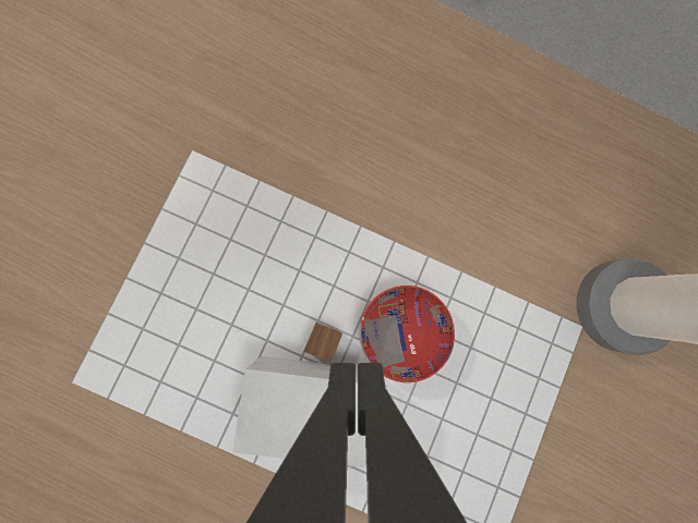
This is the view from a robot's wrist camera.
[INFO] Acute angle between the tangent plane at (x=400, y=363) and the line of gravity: 49 degrees
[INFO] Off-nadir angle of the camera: 7 degrees
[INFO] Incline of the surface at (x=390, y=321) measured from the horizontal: 0 degrees
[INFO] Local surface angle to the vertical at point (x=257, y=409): 90 degrees
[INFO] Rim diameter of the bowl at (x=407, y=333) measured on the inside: 8 cm
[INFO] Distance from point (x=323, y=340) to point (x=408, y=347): 8 cm
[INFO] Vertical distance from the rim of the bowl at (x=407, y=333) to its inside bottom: 3 cm
